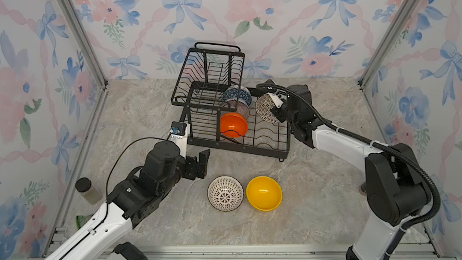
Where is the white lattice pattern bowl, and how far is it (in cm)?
(225, 191), 89.6 cm
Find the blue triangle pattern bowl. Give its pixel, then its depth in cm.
(238, 92), 111.2 cm
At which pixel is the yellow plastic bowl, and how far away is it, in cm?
(264, 193), 86.9 cm
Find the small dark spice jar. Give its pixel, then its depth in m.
(83, 184), 0.823 m
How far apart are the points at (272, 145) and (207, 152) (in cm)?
38.8
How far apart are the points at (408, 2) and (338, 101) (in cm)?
42.6
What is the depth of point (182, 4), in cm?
99.0
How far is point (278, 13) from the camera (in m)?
1.021
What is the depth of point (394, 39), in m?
1.056
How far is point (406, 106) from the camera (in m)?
1.004
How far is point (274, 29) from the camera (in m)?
1.071
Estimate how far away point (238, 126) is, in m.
1.032
